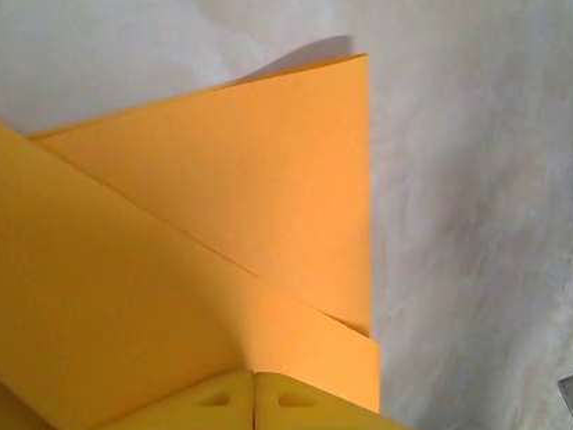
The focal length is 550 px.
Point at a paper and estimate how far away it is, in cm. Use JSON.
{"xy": [93, 308], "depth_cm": 6.8}
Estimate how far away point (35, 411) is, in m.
0.066
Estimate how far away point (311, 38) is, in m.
0.091
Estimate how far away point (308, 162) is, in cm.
9.6
